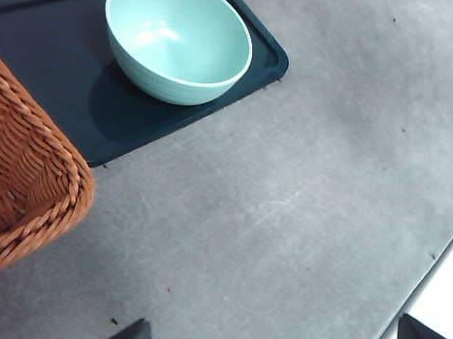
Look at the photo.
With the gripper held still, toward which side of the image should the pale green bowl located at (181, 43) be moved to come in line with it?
right
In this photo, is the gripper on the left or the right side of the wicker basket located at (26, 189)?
right
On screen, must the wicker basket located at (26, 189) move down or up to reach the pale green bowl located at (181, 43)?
up
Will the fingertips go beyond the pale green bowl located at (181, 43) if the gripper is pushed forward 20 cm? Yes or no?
no
